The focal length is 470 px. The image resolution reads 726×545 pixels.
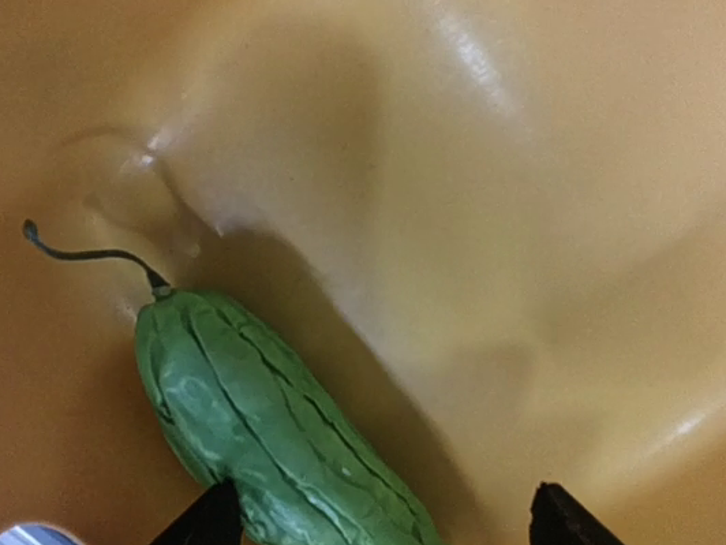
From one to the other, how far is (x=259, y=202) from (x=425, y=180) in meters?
0.038

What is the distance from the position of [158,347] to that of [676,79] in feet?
0.437

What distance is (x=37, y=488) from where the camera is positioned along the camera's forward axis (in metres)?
0.072

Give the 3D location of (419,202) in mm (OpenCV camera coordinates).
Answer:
(13, -16, 104)

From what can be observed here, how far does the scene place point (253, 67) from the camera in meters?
0.093

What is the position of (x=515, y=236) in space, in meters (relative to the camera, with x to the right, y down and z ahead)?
(0.036, -0.008, 0.106)

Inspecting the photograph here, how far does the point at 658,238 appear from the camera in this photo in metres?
0.105

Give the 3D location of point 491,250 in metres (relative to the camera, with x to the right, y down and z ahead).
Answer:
(0.031, -0.005, 0.107)

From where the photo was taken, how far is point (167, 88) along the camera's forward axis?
0.092m

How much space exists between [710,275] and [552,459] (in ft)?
0.246

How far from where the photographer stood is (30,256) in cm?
8.7

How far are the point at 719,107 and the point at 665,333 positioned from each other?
66mm

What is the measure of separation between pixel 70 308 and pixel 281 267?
0.175 ft

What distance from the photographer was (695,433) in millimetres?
125

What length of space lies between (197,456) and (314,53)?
0.088m

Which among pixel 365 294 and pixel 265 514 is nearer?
pixel 265 514

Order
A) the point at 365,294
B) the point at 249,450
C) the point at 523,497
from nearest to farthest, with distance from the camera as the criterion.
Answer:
the point at 249,450
the point at 365,294
the point at 523,497

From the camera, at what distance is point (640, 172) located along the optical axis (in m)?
0.099

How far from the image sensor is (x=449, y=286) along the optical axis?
0.111m

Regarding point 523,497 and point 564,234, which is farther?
point 523,497

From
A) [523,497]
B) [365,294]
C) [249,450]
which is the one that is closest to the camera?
[249,450]

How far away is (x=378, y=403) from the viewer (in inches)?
4.83

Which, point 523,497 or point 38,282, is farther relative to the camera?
point 523,497
